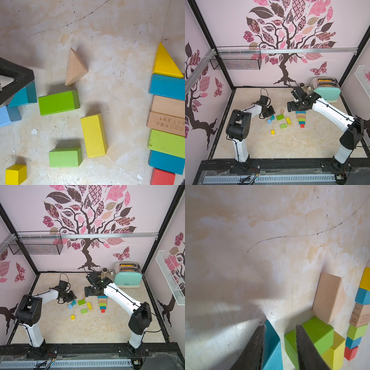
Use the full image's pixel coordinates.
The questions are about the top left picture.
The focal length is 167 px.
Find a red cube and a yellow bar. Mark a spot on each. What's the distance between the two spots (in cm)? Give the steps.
Red cube: pixel (163, 180), depth ~ 25.5 cm
Yellow bar: pixel (94, 135), depth ~ 26.0 cm
Gap across the image ~ 12.4 cm
Depth gap = 26.0 - 25.5 = 0.5 cm
Straight-line distance = sqrt(gap across the image**2 + depth gap**2) = sqrt(12.4**2 + 0.5**2) = 12.4 cm
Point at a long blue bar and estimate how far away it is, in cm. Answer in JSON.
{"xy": [182, 89], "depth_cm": 25.0}
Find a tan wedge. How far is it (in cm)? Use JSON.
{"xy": [75, 67], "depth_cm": 26.7}
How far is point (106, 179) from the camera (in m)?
0.286
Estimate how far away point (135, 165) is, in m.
0.277
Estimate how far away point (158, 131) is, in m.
0.257
